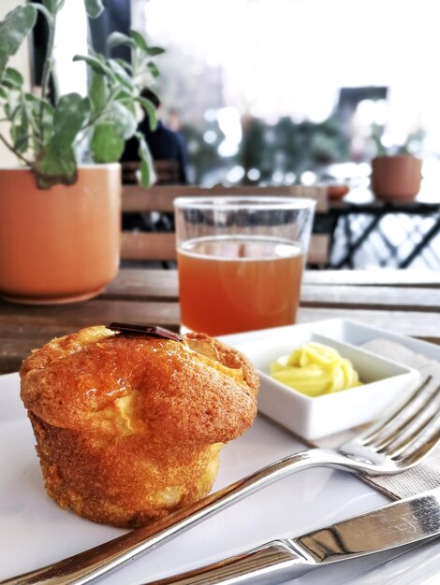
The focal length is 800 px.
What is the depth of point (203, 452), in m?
0.295
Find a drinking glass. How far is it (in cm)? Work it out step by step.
Location: (240, 260)
Endpoints: (200, 331), (277, 196)
Size in the image = sqrt((277 - 200)^2 + (331 - 196)^2) = 155 px
Real size: about 8.3 cm
Distance = focal length * real size / size in the image = 800 * 8.3 / 155 = 42.8 cm
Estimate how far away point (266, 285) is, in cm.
42.3
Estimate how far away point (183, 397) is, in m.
0.282
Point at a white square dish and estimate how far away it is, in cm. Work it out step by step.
Location: (326, 406)
Endpoints: (225, 340), (403, 396)
Size in the image = sqrt((403 - 225)^2 + (396 - 340)^2) = 187 px
Real size: about 7.9 cm
Distance = focal length * real size / size in the image = 800 * 7.9 / 187 = 33.8 cm
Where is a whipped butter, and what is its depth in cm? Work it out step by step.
Location: (315, 370)
Endpoints: (271, 366), (358, 375)
Size in the image = sqrt((358 - 271)^2 + (375 - 366)^2) = 87 px
Real size: about 3.9 cm
Distance = focal length * real size / size in the image = 800 * 3.9 / 87 = 35.9 cm
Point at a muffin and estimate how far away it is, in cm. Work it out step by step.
Location: (134, 420)
Endpoints: (36, 438), (256, 397)
Size in the image = sqrt((256 - 36)^2 + (438 - 397)^2) = 224 px
Real size: about 8.0 cm
Distance = focal length * real size / size in the image = 800 * 8.0 / 224 = 28.6 cm
